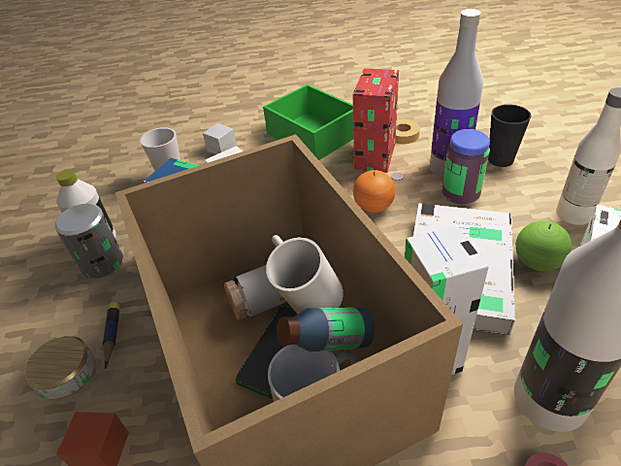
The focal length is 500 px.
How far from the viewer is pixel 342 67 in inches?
53.23

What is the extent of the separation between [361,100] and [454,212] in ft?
0.858

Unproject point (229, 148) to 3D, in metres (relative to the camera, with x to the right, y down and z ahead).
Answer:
(-0.177, -0.185, 1.089)

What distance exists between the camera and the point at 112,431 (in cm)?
60.0

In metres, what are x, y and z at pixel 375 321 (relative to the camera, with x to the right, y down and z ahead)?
(0.086, 0.116, 0.654)

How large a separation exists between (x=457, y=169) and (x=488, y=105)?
38.2cm

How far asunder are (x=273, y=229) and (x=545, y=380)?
0.439 meters

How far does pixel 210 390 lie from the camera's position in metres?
0.674

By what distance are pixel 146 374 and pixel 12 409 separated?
0.181 m

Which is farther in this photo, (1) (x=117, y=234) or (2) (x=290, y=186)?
(1) (x=117, y=234)

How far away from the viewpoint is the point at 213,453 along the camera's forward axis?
0.408 m

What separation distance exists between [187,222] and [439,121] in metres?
0.490

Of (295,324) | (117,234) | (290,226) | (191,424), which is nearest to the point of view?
(191,424)

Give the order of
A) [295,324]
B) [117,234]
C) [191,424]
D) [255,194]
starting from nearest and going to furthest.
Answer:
[191,424]
[295,324]
[255,194]
[117,234]

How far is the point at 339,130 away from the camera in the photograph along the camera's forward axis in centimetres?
104.6

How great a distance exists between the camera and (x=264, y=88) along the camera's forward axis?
1.296 meters

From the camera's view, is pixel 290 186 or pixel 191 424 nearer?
pixel 191 424

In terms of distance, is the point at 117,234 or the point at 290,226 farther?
the point at 117,234

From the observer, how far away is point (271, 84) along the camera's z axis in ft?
4.296

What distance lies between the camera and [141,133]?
1.180 meters

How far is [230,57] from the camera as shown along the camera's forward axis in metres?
1.451

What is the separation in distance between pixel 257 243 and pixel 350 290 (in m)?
0.185

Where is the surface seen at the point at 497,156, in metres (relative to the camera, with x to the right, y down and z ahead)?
(0.364, -0.148, 0.972)
